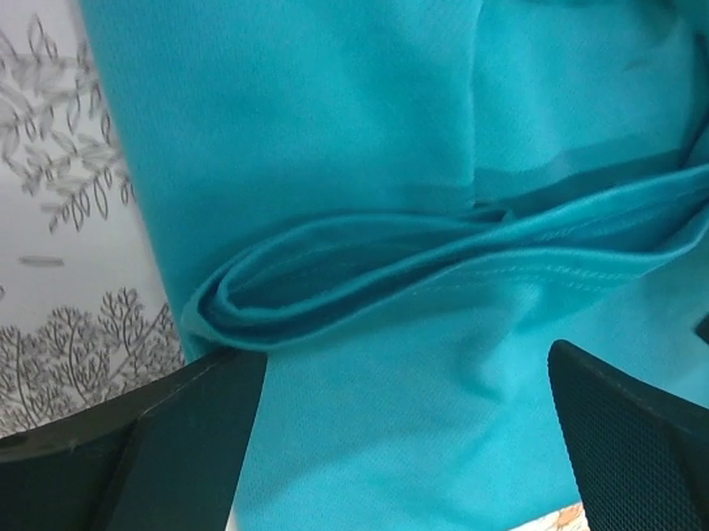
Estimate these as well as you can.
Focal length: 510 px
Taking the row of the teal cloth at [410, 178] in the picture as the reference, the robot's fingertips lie below it.
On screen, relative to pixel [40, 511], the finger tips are higher.
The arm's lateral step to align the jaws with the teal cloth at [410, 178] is 0.002 m to the right.
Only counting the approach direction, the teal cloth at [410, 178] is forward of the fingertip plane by 0.035 m.
